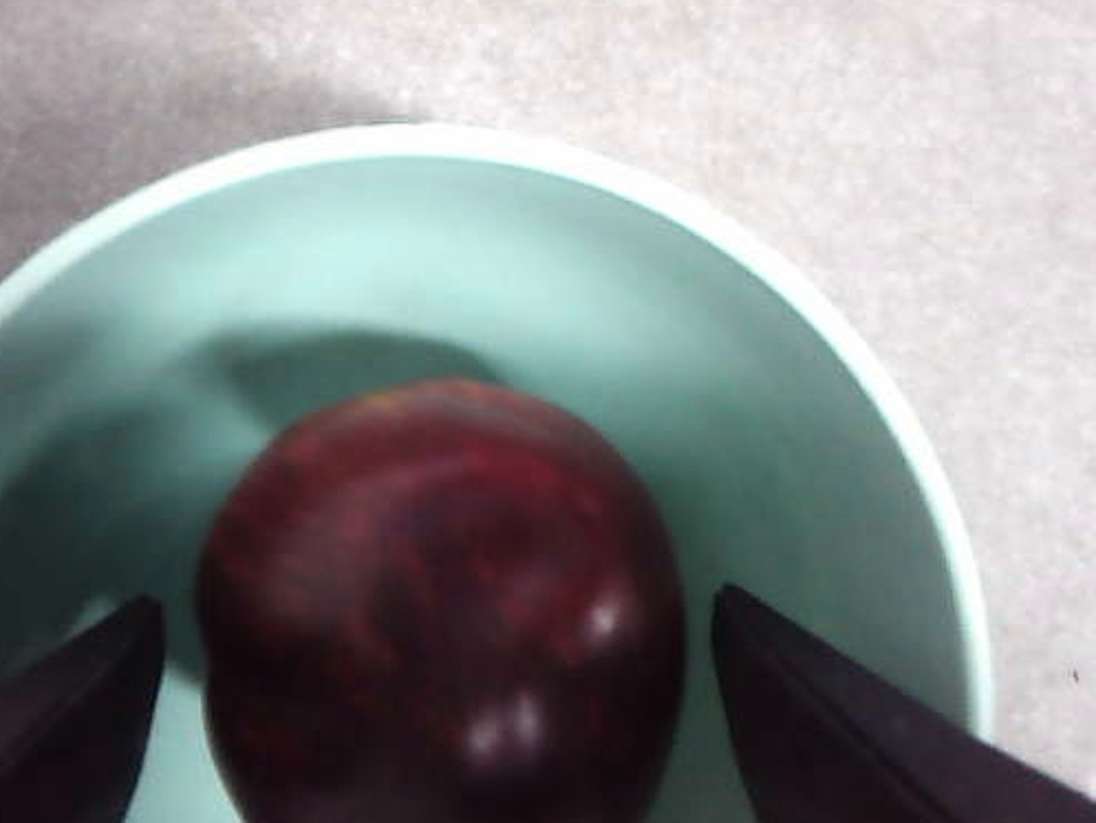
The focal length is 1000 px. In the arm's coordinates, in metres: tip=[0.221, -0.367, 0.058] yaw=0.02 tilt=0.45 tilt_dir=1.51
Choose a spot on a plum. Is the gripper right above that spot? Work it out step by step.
Plum: at (446, 638)
Going straight down, the gripper lands at: (450, 619)
Offset right in the picture ≈ -0.001 m
Offset up in the picture ≈ 0.002 m
Picture right, in the arm's axes = (cos(yaw), sin(yaw)) = (cos(0.02), sin(0.02)) = (1.000, 0.020)
Picture up, in the arm's axes = (-sin(yaw), cos(yaw)) = (-0.020, 1.000)
Move = offset right · picture right + offset up · picture up = -0.001 · (1.000, 0.020) + 0.002 · (-0.020, 1.000) = (-0.001, 0.002) m
Target = tip + move = (0.221, -0.367) + (-0.001, 0.002) = (0.220, -0.365) m
Length of the move = √((-0.001)² + 0.002²) = 0.002 m
Lined up (within 0.02 m)? 0.002 < 0.02, so yes
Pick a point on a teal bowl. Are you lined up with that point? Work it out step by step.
Teal bowl: at (9, 356)
Going straight down, the gripper lands at: (450, 619)
Offset right in the picture ≈ -0.046 m
Offset up in the picture ≈ 0.031 m
Picture right, in the arm's axes = (cos(yaw), sin(yaw)) = (cos(0.02), sin(0.02)) = (1.000, 0.020)
Picture up, in the arm's axes = (-sin(yaw), cos(yaw)) = (-0.020, 1.000)
Move = offset right · picture right + offset up · picture up = -0.046 · (1.000, 0.020) + 0.031 · (-0.020, 1.000) = (-0.047, 0.030) m
Target = tip + move = (0.221, -0.367) + (-0.047, 0.030) = (0.174, -0.337) m
Length of the move = √((-0.047)² + 0.030²) = 0.056 m
Lined up (within 0.02 m)? 0.056 ≥ 0.02, so no
